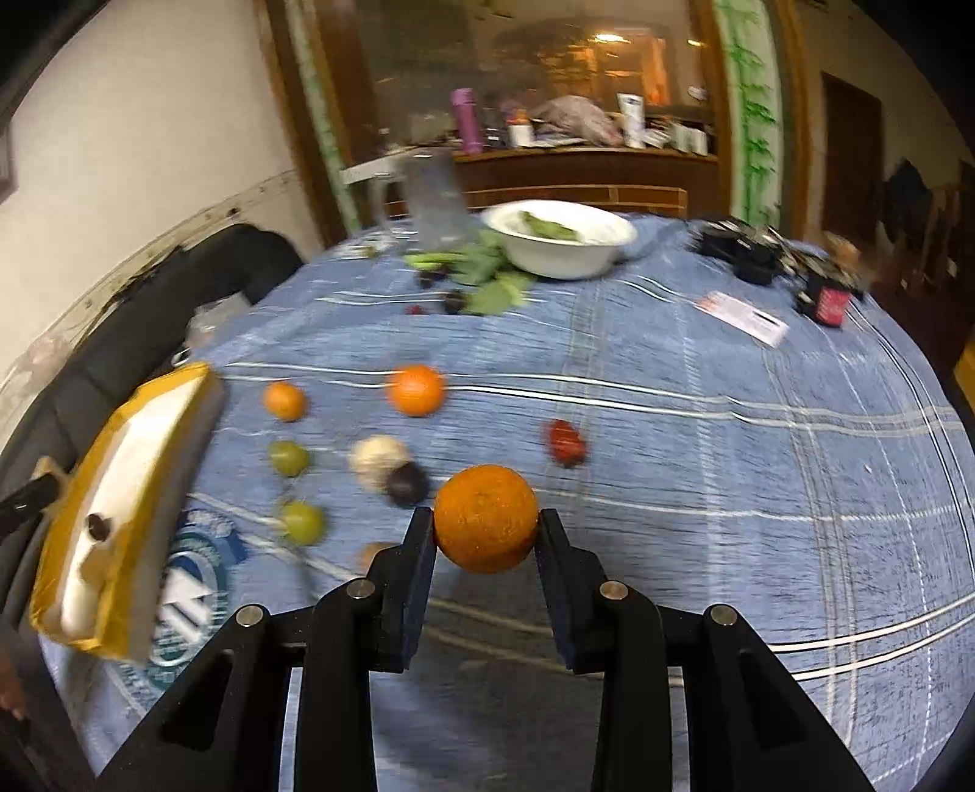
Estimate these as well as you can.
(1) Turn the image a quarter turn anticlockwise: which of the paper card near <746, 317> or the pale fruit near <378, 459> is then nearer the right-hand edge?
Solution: The pale fruit.
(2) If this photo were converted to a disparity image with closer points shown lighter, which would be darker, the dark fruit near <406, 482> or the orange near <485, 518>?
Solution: The dark fruit.
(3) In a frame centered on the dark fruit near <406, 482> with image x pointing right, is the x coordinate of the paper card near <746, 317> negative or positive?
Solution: Positive.
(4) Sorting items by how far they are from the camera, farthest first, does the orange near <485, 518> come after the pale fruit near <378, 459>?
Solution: Yes.
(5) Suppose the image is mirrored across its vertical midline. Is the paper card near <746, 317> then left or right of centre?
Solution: Left.
